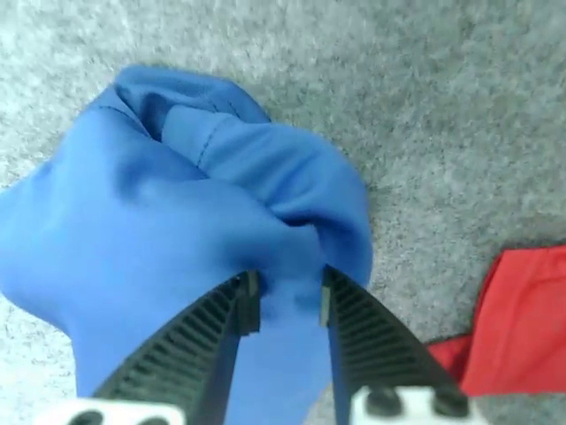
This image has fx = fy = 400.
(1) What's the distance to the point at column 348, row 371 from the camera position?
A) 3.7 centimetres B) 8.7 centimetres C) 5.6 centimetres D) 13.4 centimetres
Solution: B) 8.7 centimetres
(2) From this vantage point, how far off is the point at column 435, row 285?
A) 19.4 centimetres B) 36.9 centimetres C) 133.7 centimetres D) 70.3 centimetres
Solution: A) 19.4 centimetres
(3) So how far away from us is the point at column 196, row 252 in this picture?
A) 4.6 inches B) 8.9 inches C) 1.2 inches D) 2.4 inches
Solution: A) 4.6 inches
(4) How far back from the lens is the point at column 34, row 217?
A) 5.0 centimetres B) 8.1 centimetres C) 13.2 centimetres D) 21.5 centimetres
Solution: C) 13.2 centimetres
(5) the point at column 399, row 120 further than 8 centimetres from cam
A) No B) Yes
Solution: B) Yes
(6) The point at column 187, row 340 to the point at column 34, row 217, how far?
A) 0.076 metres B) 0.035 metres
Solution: A) 0.076 metres
